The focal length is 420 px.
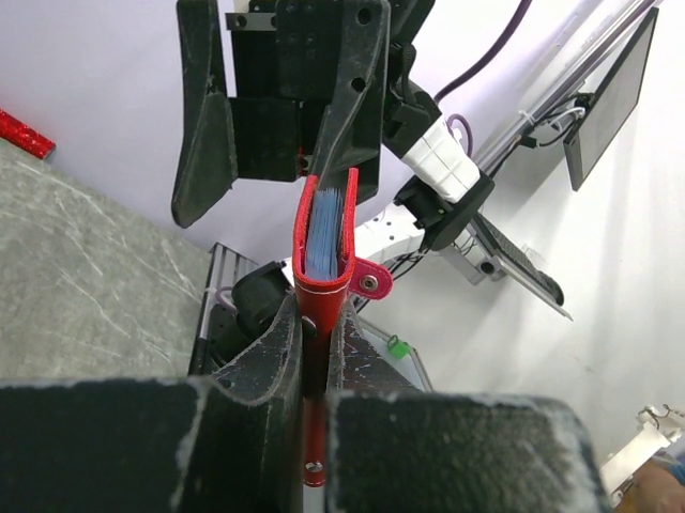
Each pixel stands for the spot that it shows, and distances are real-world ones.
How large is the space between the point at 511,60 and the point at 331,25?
0.68m

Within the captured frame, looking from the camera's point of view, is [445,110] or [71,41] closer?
[71,41]

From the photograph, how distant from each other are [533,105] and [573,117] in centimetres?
13.0

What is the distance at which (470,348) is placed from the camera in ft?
3.87

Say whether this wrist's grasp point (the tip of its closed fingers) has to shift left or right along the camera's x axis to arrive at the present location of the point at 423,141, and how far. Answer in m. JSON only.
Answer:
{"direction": "right", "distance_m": 0.086}

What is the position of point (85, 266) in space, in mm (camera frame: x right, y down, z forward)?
(-327, 9, 531)

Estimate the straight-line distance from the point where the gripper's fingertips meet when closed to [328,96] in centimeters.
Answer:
13.8

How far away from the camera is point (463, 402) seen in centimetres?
3.3

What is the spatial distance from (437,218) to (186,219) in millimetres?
405

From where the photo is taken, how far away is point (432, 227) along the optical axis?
56.2cm

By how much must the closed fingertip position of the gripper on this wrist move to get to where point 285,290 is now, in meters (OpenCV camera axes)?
(-0.062, 0.020, 0.361)

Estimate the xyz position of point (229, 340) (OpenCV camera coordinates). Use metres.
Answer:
(-0.145, 0.105, 0.544)

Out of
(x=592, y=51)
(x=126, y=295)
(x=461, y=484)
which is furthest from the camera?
(x=592, y=51)

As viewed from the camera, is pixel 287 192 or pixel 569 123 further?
pixel 287 192

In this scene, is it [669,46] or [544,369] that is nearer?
[669,46]

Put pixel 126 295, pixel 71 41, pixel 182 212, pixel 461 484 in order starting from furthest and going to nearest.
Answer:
pixel 71 41 → pixel 126 295 → pixel 182 212 → pixel 461 484

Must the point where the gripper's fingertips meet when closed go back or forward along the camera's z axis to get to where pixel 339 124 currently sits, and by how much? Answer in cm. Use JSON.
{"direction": "forward", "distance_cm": 5.0}

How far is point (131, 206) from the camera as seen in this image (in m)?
0.73

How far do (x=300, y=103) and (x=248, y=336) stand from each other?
0.36m

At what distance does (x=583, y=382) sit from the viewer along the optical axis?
4.380 feet

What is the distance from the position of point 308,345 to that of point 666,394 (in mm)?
1796

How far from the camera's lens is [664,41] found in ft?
2.69

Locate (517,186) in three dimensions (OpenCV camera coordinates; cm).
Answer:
(39.9, -16.5, 94.5)

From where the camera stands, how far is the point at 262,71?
242 millimetres

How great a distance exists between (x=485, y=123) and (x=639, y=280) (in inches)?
27.68

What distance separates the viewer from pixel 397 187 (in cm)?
81.5

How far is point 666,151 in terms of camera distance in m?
0.94
